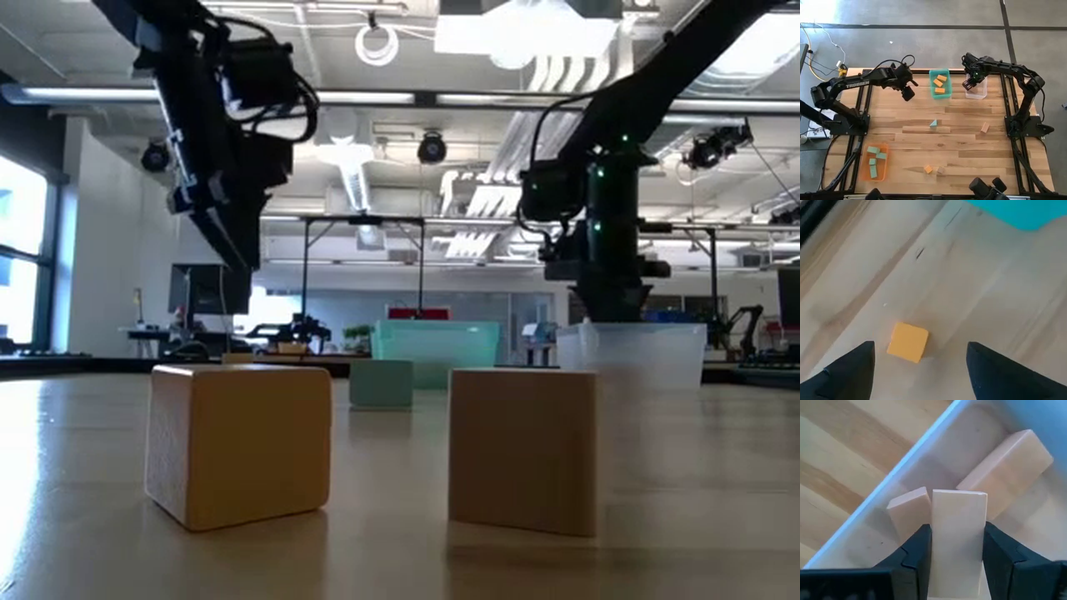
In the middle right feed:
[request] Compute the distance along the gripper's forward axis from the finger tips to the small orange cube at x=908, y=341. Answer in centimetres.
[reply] 8.3 centimetres
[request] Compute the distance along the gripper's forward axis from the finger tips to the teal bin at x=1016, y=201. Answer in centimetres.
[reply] 11.3 centimetres
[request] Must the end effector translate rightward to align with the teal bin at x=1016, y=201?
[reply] Yes
